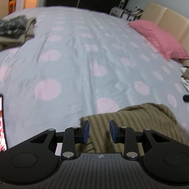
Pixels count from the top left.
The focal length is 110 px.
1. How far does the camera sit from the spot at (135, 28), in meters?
approximately 0.890 m
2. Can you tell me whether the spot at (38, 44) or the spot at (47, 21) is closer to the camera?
the spot at (38, 44)
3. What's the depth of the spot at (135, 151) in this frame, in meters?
approximately 0.059 m
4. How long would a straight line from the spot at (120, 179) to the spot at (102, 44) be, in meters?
approximately 0.503 m
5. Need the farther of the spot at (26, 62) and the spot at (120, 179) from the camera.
the spot at (26, 62)
